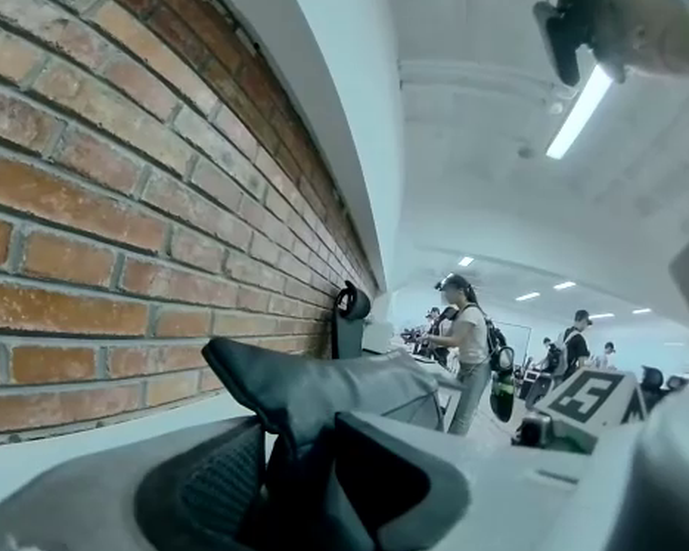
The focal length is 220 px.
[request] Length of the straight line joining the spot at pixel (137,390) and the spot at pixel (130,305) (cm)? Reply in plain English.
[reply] It's about 15.2 cm.
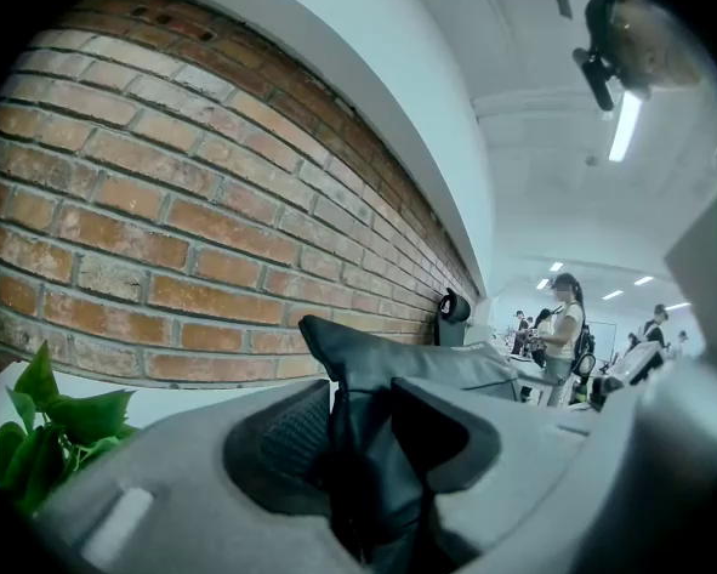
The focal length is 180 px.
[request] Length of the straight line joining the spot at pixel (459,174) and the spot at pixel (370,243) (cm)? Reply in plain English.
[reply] It's about 54.3 cm.
